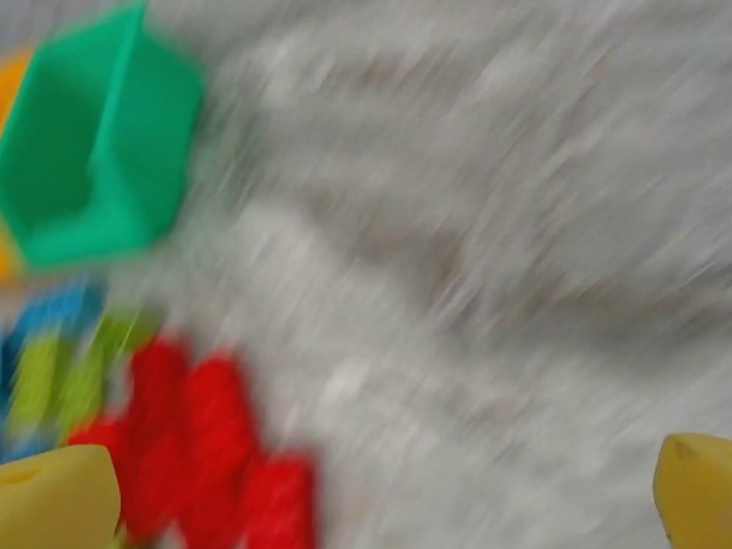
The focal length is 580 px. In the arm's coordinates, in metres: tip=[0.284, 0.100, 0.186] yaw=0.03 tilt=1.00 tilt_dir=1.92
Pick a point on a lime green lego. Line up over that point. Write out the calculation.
Lime green lego: at (46, 354)
Going straight down, the gripper lands at: (580, 516)
Offset right in the image ≈ -0.332 m
Offset up in the image ≈ 0.112 m
Image right, in the arm's axes = (cos(yaw), sin(yaw)) = (cos(0.03), sin(0.03)) = (1.000, 0.030)
Image up, in the arm's axes = (-sin(yaw), cos(yaw)) = (-0.030, 1.000)
Move = offset right × image right + offset up × image up = -0.332 × (1.000, 0.030) + 0.112 × (-0.030, 1.000) = (-0.335, 0.102) m
Goal = tip + move = (0.284, 0.100) + (-0.335, 0.102) = (-0.051, 0.202) m
Length of the move = √((-0.335)² + 0.102²) = 0.350 m
Lined up to begin with (within 0.02 m)? 0.350 ≥ 0.02, so no
